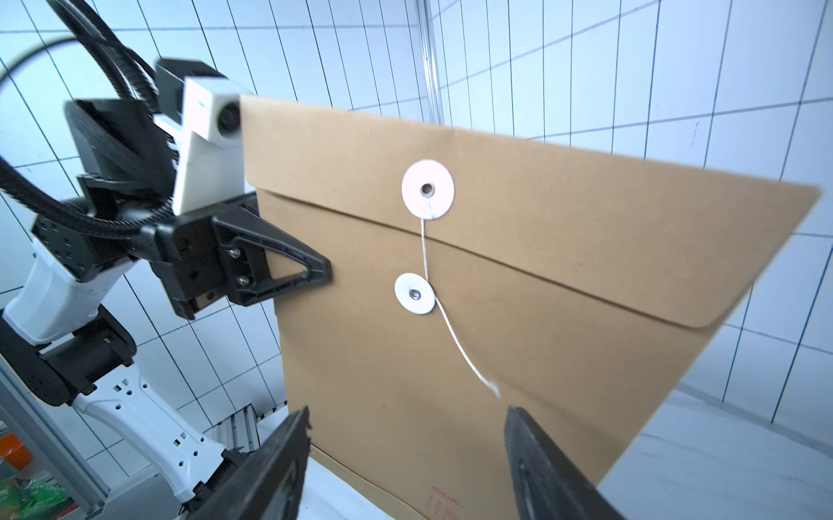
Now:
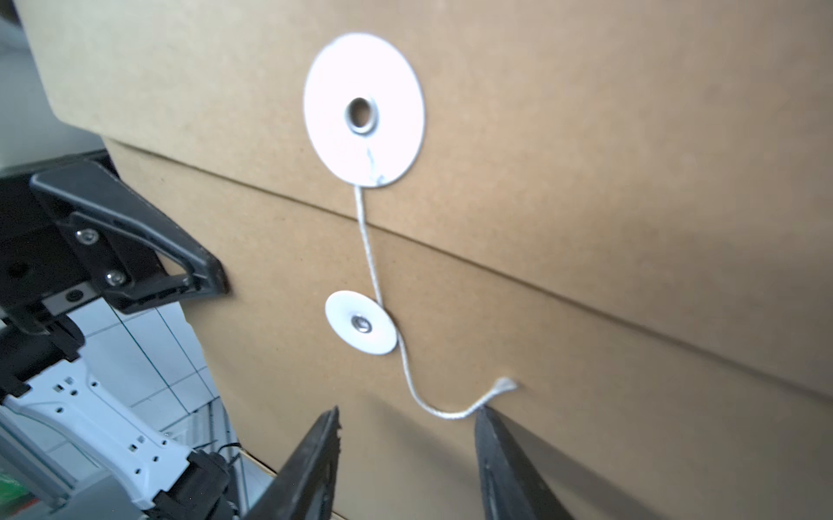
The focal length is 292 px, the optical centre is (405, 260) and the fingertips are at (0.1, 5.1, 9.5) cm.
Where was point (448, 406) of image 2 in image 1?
[468, 352]
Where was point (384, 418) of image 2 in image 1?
[424, 368]
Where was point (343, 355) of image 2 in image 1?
[400, 317]
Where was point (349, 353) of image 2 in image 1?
[404, 315]
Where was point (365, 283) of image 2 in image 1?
[420, 268]
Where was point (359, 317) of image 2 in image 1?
[414, 290]
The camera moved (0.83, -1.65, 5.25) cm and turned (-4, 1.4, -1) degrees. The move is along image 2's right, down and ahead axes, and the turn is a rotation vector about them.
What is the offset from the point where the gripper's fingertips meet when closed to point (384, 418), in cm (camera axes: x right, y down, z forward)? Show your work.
Match in image 1: (424, 368)
Lens distortion: small
Corrected for the turn = (424, 368) rotated by (4, -1.4, 1) degrees = (415, 346)
Parallax in y = 346 - 418 = -72 px
Pixels from centre = 346 - 260 = 86 px
Depth = (focal length × move down - pixels from centre × move ahead) / parallax = (292 × (-1.65) - 86 × 5.25) / (-72) = (-481.8 - 451.5) / (-72) = -933.3 / (-72) = 13.0 cm
Right of the camera ≈ -0.9 cm
Down from the camera ≈ 6.6 cm
Offset = (right, down, depth) - fingertips = (-0.9, 6.6, 13.0) - (0.1, 5.1, 9.5) = (-1.0, 1.5, 3.5) cm
Between the fingers? no
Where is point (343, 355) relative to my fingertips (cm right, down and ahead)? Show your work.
Match in image 1: (400, 317)
Lens distortion: small
Corrected for the turn = (400, 317) rotated by (4, -1.4, 1) degrees = (392, 296)
Parallax in y = 296 - 355 = -59 px
Pixels from centre = 296 - 260 = 36 px
Depth = (focal length × move down - pixels from centre × move ahead) / parallax = (292 × (-1.65) - 36 × 5.25) / (-59) = (-481.8 - 189) / (-59) = -670.8 / (-59) = 11.4 cm
Right of the camera ≈ -2.4 cm
Down from the camera ≈ 3.5 cm
Offset = (right, down, depth) - fingertips = (-2.4, 3.5, 11.4) - (0.1, 5.1, 9.5) = (-2.5, -1.6, 1.9) cm
Between the fingers? no
